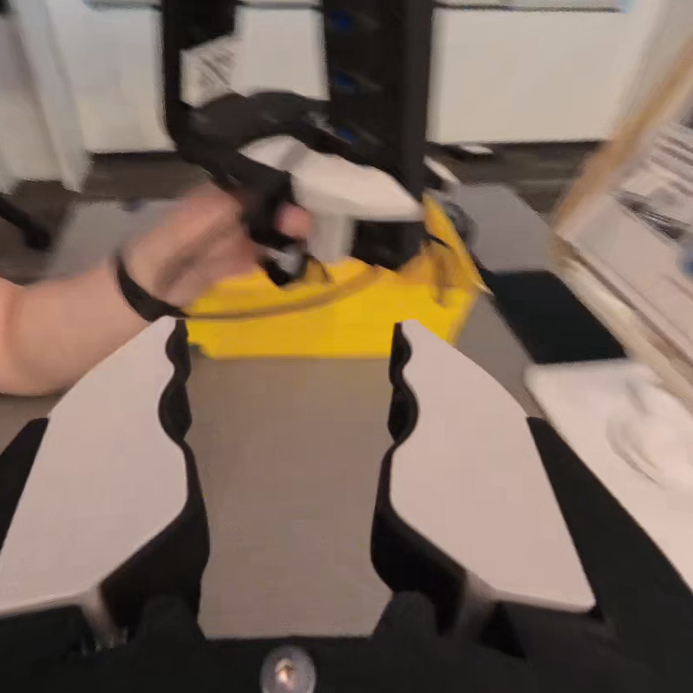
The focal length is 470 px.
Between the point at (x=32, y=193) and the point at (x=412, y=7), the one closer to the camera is the point at (x=412, y=7).
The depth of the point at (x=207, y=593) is 32.9 cm.
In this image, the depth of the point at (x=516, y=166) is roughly 304.3 cm.
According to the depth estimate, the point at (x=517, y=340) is 57.4 cm from the camera.
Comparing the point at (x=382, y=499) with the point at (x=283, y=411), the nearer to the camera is the point at (x=382, y=499).
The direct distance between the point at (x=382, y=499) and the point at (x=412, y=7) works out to 17.4 cm.
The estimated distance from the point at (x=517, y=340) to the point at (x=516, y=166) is 282.3 cm.
